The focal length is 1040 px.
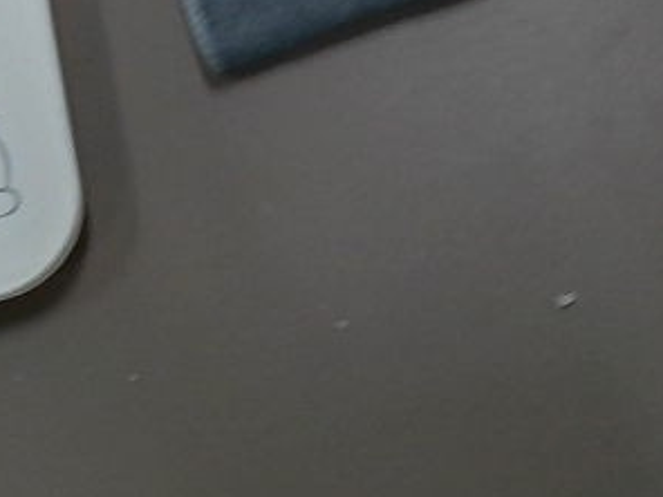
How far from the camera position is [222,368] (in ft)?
1.21

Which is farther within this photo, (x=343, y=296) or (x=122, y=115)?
(x=122, y=115)

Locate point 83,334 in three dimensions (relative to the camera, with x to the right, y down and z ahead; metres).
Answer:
(-0.092, 0.032, 0.383)

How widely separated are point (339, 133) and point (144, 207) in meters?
0.08

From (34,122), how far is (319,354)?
14.7 centimetres

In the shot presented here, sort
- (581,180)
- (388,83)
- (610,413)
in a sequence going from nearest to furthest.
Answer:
(610,413) < (581,180) < (388,83)

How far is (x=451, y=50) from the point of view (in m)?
0.38

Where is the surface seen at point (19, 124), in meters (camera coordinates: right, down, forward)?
(-0.121, -0.048, 0.406)

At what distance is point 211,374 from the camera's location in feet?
1.21

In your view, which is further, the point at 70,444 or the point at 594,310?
the point at 70,444

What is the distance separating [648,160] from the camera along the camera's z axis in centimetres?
35.6

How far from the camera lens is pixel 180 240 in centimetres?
38.5

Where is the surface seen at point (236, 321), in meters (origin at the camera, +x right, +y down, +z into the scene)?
(-0.034, 0.026, 0.371)

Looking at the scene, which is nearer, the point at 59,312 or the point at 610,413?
the point at 610,413

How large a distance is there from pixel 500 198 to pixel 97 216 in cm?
15.1

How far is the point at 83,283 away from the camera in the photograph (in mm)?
388

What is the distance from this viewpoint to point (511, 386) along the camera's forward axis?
34.5 centimetres

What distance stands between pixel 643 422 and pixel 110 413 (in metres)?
0.18

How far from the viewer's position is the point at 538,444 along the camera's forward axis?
0.34 metres

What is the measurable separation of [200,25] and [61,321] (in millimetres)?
122

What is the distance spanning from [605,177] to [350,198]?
0.293ft

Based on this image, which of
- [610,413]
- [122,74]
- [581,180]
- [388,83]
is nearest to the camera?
[610,413]

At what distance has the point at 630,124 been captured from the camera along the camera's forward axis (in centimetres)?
36.1
